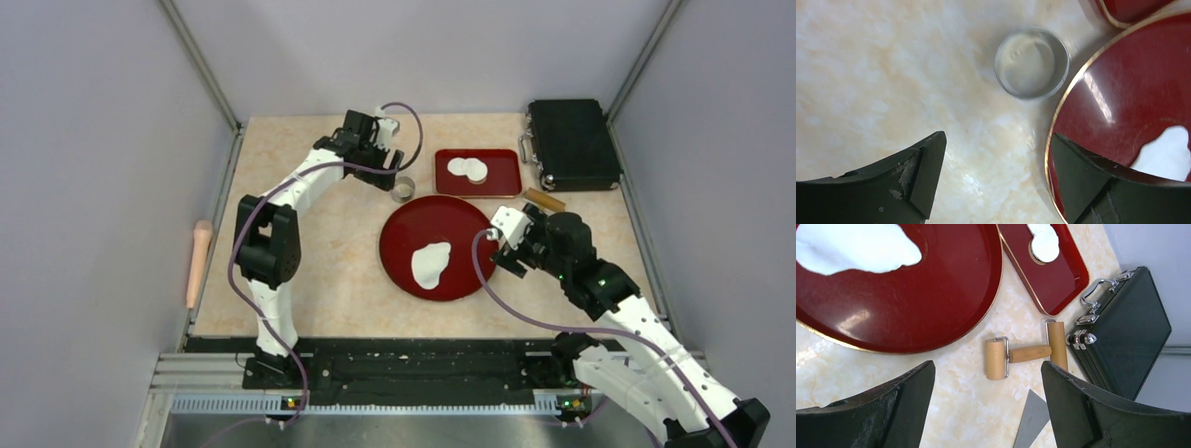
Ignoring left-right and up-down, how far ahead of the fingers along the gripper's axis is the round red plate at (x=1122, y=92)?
8.8 cm

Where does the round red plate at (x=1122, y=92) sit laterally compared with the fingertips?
right by 14.8 cm

